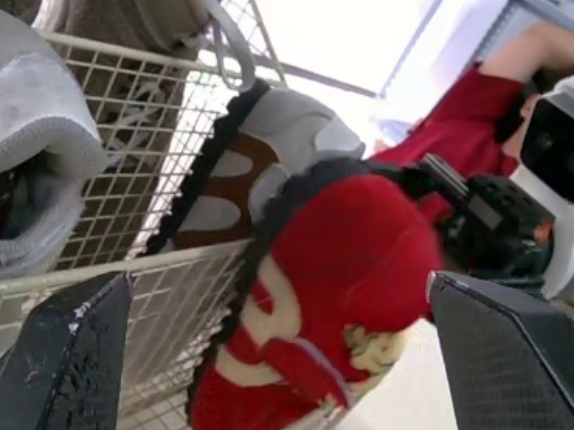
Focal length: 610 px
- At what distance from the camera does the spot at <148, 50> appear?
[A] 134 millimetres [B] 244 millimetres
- [B] 244 millimetres
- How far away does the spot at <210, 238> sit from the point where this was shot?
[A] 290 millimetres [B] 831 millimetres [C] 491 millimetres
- [A] 290 millimetres
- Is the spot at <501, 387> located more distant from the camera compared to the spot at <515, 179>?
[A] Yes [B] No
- [B] No
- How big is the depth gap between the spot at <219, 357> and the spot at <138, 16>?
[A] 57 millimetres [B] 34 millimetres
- [A] 57 millimetres
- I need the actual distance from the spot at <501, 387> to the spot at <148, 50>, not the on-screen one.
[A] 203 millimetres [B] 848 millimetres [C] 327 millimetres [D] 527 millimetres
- [A] 203 millimetres
